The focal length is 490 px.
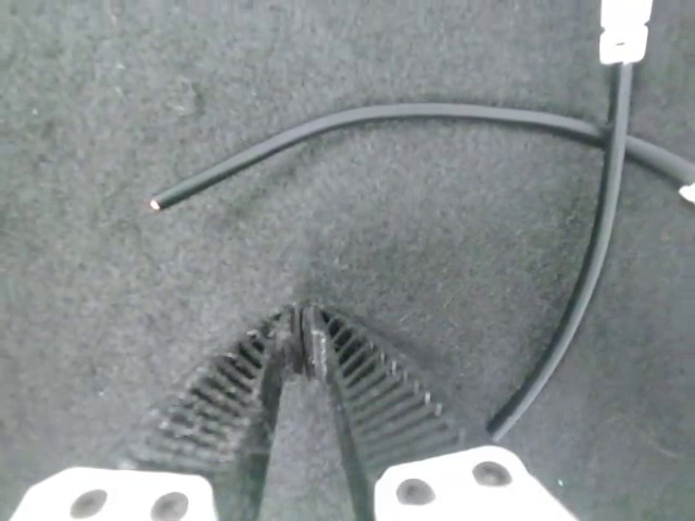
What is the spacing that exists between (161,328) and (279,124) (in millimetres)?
61

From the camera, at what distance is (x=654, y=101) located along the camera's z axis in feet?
0.38

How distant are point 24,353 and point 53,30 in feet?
0.27

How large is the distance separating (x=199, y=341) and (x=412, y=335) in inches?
2.21

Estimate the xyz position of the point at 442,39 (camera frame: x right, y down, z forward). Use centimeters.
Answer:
(2.4, -5.0, 11.5)

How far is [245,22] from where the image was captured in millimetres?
115

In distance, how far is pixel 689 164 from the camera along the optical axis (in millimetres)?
118

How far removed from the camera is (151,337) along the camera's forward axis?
13.0cm

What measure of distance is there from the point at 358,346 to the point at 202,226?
50 mm

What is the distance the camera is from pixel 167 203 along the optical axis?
114 millimetres

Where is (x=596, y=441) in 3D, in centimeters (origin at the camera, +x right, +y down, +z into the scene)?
(7.0, 5.1, 13.5)

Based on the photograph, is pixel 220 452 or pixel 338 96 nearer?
pixel 220 452

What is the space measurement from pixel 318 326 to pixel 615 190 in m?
0.08

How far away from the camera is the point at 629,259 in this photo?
0.409 ft

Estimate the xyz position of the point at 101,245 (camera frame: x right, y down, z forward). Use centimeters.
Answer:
(-6.1, -0.2, 12.5)

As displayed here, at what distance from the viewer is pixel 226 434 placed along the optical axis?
0.09m

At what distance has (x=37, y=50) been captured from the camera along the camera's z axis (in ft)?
0.38

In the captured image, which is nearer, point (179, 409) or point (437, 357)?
point (179, 409)

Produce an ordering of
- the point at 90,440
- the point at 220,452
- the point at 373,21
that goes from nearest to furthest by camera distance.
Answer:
1. the point at 220,452
2. the point at 373,21
3. the point at 90,440

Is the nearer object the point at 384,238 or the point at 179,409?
the point at 179,409

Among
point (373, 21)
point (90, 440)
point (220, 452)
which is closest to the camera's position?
point (220, 452)

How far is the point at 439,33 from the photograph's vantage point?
0.377 feet

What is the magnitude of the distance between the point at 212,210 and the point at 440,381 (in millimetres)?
75
